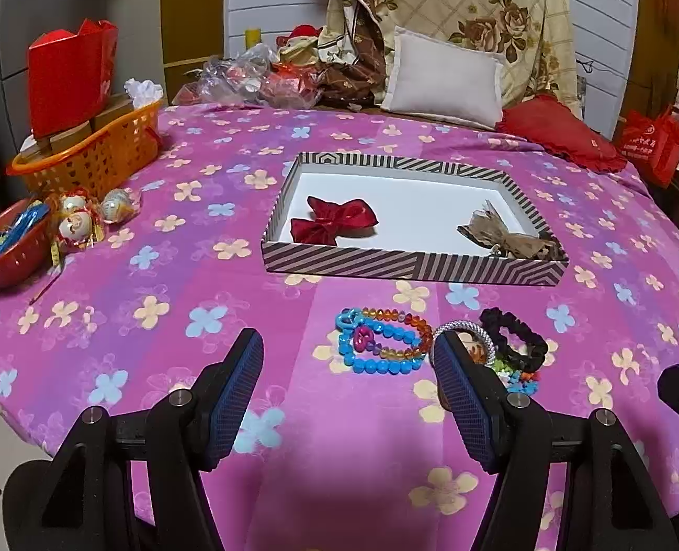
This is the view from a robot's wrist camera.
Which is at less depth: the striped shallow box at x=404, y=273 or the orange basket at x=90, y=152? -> striped shallow box
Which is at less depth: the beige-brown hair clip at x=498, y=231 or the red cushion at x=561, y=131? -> beige-brown hair clip
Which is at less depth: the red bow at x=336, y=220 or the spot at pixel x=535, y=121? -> red bow at x=336, y=220
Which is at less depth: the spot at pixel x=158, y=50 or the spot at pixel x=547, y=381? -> spot at pixel x=547, y=381
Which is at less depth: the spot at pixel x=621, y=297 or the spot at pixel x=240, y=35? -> spot at pixel x=621, y=297
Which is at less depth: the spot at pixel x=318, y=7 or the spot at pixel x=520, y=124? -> spot at pixel x=520, y=124
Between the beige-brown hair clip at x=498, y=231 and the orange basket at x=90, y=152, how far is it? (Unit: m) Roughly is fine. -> 0.58
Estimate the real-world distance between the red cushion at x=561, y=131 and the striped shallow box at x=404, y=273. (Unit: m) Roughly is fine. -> 0.79
